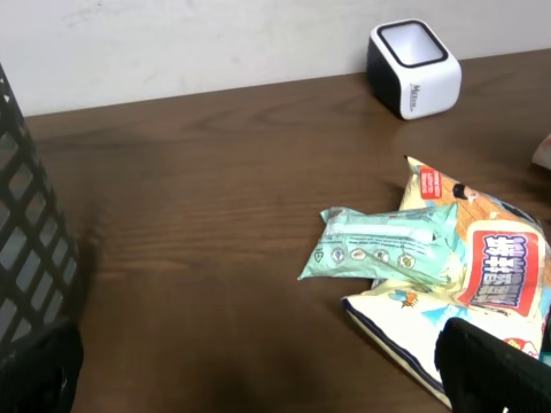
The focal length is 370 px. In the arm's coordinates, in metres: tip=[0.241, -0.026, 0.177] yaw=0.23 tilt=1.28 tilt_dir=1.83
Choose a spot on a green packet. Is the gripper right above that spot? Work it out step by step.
Green packet: at (389, 246)
Where the gripper would land: below the image
Error right in the image ≈ 0.092 m
Error up in the image ≈ 0.142 m
Image right, in the arm's axes = (cos(yaw), sin(yaw)) = (cos(0.23), sin(0.23)) = (0.974, 0.228)
Image up, in the arm's axes = (-sin(yaw), cos(yaw)) = (-0.228, 0.974)
Move = error right × image right + error up × image up = 0.092 × (0.974, 0.228) + 0.142 × (-0.228, 0.974) = (0.057, 0.159) m
Target = tip + move = (0.241, -0.026) + (0.057, 0.159) = (0.298, 0.133) m
Length of the move = √(0.057² + 0.159²) = 0.169 m
Lined up (within 0.02 m)? 0.169 ≥ 0.02, so no
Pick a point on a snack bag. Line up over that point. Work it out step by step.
Snack bag: at (497, 291)
Where the gripper would land: below the image
Error right in the image ≈ 0.158 m
Error up in the image ≈ 0.104 m
Image right, in the arm's axes = (cos(yaw), sin(yaw)) = (cos(0.23), sin(0.23)) = (0.974, 0.228)
Image up, in the arm's axes = (-sin(yaw), cos(yaw)) = (-0.228, 0.974)
Move = error right × image right + error up × image up = 0.158 × (0.974, 0.228) + 0.104 × (-0.228, 0.974) = (0.130, 0.137) m
Target = tip + move = (0.241, -0.026) + (0.130, 0.137) = (0.371, 0.111) m
Length of the move = √(0.130² + 0.137²) = 0.189 m
Lined up to begin with (within 0.02 m)? 0.189 ≥ 0.02, so no
